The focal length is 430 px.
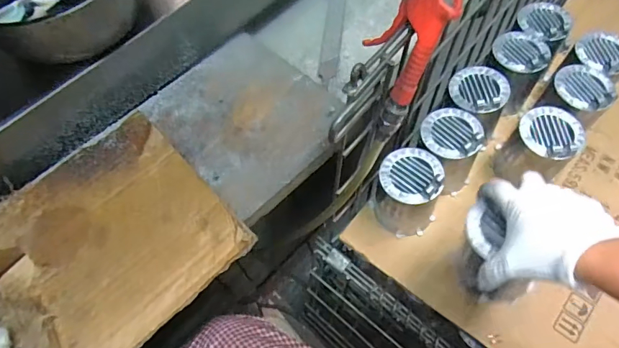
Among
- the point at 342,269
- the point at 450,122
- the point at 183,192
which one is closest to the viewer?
the point at 183,192

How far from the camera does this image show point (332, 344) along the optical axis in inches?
38.94

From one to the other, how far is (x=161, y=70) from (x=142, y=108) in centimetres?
6.3

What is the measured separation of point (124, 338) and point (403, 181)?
382mm

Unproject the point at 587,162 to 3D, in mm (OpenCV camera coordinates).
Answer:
(453, -18, 698)

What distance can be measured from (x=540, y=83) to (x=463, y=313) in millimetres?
442

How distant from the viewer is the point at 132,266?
15.12 inches

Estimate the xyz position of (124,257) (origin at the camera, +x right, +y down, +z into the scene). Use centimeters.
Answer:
(-16.8, 7.5, 38.9)

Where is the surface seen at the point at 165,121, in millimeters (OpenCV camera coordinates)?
(-159, -58, 472)

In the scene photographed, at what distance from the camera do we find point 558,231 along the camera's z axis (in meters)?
0.38

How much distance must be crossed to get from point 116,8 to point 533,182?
0.47 metres

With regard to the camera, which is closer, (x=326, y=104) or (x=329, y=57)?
(x=326, y=104)

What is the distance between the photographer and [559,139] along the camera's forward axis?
596 mm

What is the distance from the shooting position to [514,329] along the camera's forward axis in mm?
582

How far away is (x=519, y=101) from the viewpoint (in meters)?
0.72

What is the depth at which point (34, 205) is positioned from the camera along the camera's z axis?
42.6cm

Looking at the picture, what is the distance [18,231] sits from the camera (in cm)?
40.8

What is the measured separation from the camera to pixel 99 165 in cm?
44.3

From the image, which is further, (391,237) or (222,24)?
(391,237)

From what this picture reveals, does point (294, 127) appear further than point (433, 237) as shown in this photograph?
No

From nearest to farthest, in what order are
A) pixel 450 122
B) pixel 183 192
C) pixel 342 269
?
pixel 183 192
pixel 450 122
pixel 342 269

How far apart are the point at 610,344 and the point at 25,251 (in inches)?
27.56

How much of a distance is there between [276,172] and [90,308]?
0.668 feet
